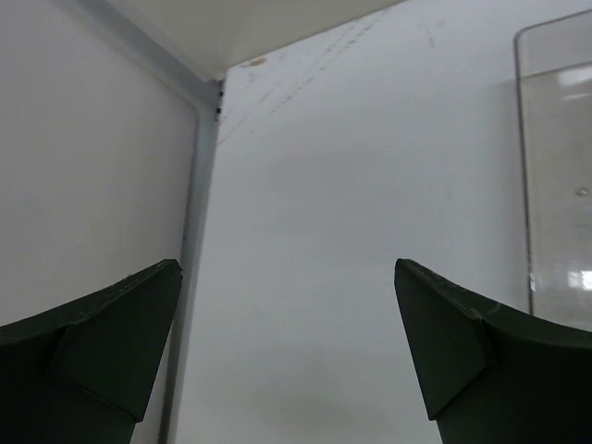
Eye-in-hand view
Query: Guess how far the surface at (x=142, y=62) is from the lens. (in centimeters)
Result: 53.4 cm
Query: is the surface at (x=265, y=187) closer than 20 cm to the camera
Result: nope
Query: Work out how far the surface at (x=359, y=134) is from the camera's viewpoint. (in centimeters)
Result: 39.1 cm
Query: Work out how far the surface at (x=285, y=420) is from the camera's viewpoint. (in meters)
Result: 0.352 m
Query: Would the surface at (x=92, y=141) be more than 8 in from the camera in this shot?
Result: yep
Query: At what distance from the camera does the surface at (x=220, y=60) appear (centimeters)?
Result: 53.2 cm
